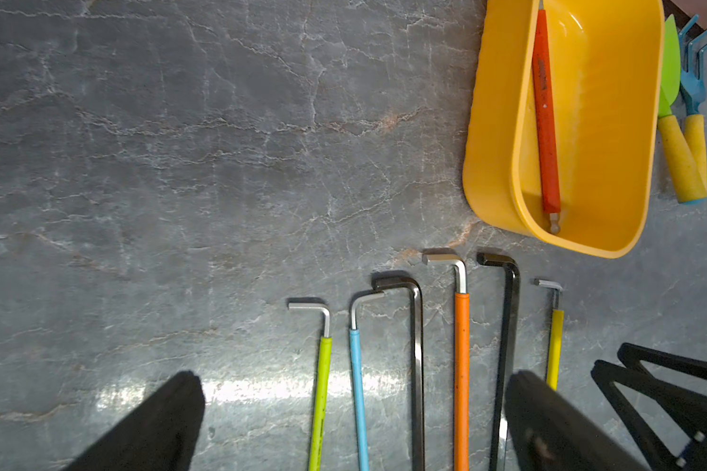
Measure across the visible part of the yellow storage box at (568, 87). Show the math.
Real size ≈ 16.2 cm
Opposite edges: (476, 75), (657, 99)
Apparent size = √((657 − 476)² + (99 − 75)²) = 183 px
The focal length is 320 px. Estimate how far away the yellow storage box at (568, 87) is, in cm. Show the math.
Distance from the camera = focal length × real size ÷ apparent size = 320 × 16.2 ÷ 183 = 28.3 cm
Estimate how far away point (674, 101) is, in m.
0.400
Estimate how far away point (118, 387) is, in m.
0.182
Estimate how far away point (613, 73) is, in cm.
30.6
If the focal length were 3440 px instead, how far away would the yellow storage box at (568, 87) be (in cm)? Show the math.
Distance from the camera = focal length × real size ÷ apparent size = 3440 × 16.2 ÷ 183 = 304.5 cm
